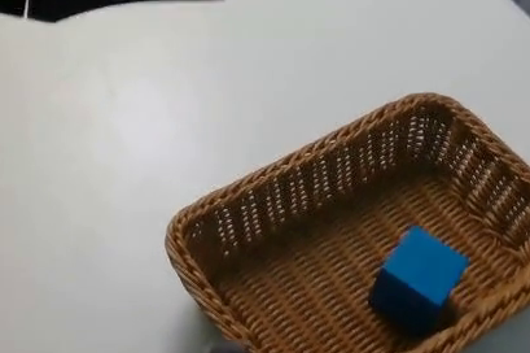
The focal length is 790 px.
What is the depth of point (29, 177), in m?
0.693
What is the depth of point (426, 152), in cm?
71.2
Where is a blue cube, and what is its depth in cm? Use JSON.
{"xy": [419, 275], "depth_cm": 58.3}
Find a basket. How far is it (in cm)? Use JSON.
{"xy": [235, 240], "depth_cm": 64.2}
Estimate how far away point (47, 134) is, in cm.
72.2
